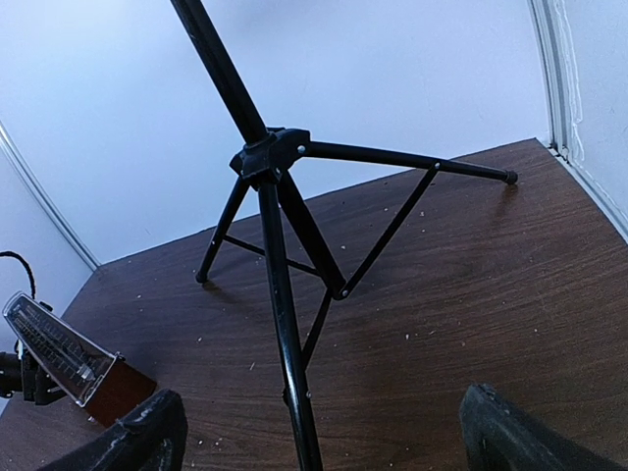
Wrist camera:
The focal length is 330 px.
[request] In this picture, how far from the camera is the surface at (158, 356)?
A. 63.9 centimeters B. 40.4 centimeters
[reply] B
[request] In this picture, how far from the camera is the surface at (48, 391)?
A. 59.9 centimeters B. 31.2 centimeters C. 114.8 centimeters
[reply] B
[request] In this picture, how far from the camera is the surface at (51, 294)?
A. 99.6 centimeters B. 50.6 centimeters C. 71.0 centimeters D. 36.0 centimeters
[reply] C
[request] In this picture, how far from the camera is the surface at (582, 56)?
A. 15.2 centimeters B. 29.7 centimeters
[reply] B
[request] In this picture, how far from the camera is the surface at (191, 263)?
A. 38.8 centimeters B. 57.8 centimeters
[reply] B
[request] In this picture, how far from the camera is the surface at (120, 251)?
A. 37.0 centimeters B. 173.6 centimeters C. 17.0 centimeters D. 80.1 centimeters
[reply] D
